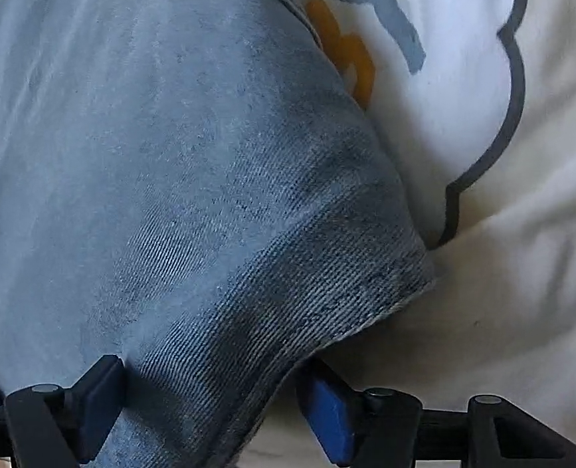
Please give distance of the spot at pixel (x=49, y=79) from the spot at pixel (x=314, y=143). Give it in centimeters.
The distance is about 14.9 cm.
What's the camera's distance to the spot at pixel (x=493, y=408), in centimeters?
It's about 8.7 cm away.
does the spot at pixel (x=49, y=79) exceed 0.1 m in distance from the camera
Yes
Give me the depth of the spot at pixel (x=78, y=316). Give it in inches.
Estimated at 6.6 in.
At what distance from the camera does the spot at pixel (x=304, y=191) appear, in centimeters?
The spot at pixel (x=304, y=191) sits about 12.3 cm away.
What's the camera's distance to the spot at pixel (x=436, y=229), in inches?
It's roughly 5.7 in from the lens.
